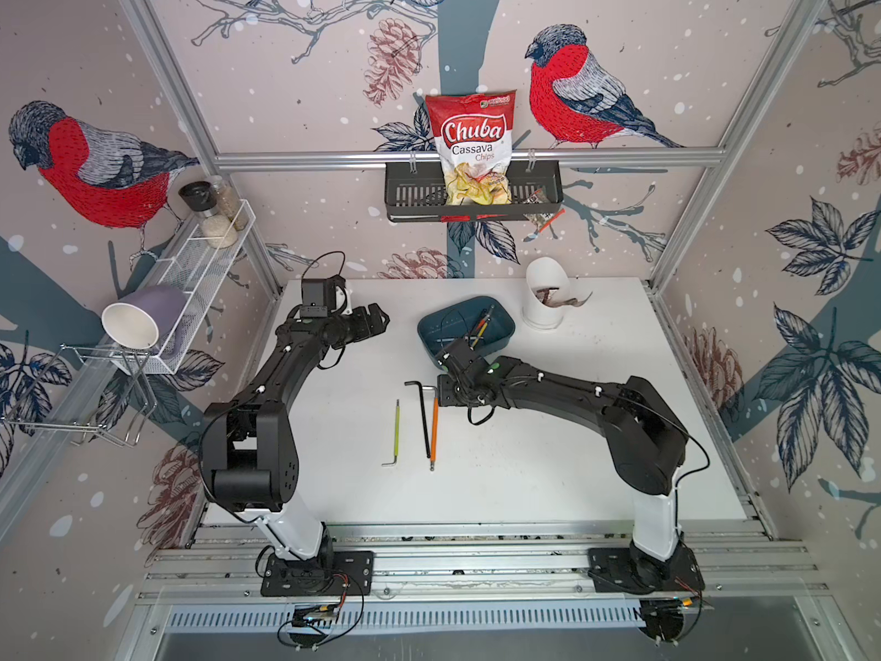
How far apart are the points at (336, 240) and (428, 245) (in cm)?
26.9
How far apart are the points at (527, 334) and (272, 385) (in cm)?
75.5
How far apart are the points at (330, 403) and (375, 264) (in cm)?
45.9
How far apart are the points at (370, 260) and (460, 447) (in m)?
0.624
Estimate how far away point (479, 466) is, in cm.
88.1
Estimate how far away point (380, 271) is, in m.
1.254
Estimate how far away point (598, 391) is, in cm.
54.0
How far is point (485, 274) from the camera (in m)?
1.258
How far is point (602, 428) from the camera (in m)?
0.500
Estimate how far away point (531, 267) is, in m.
1.044
